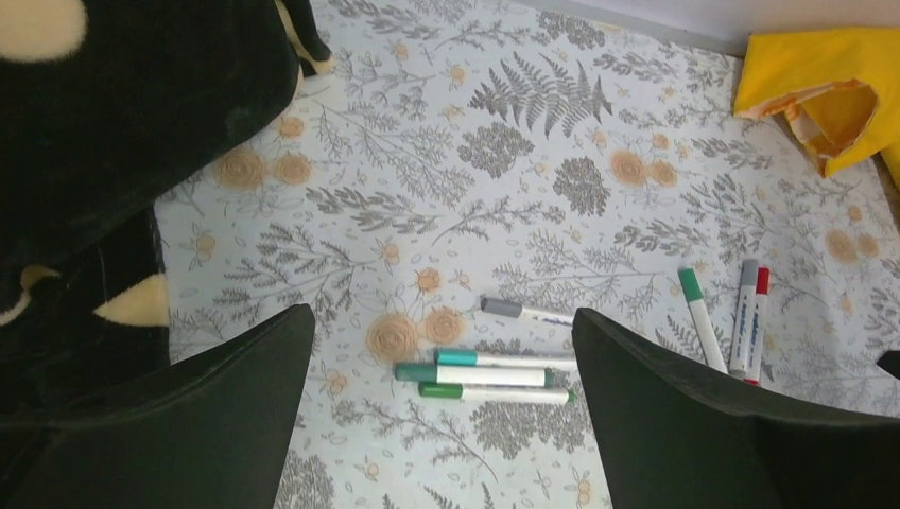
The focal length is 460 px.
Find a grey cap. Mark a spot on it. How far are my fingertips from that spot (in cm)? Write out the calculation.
Where the fingertips would meet: at (445, 317), depth ≈ 14.9 cm
Grey cap: at (495, 306), depth ≈ 36.8 cm
Forward = object depth − fingertip depth = 36.8 − 14.9 = 21.9 cm
Right of the fingertips ≈ 3.6 cm
Down from the fingertips ≈ 2.0 cm
Distance = √(forward² + right² + down²) = √(21.9² + 3.6² + 2.0²) = 22.3 cm
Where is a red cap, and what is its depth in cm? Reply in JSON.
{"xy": [763, 269], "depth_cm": 44.8}
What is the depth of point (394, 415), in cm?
33.4
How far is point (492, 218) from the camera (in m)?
0.401
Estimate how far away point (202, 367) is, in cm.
9.3
